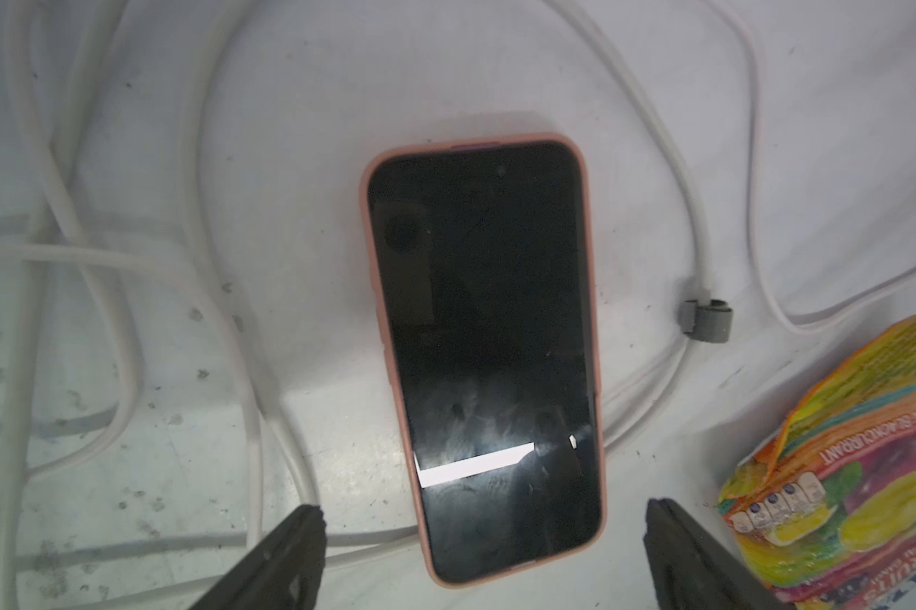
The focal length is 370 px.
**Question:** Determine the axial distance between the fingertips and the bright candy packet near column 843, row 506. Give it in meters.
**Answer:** 0.045 m.

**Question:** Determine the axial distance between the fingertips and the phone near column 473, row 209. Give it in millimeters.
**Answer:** 55 mm.

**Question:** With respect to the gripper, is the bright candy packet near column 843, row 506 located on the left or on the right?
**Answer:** Right.

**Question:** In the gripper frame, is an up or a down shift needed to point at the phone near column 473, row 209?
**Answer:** Up.

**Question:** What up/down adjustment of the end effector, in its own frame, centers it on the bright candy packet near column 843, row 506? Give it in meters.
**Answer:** Down: 0.058 m.

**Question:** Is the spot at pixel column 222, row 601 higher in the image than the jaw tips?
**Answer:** No.

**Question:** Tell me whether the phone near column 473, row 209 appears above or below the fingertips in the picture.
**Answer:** Above.

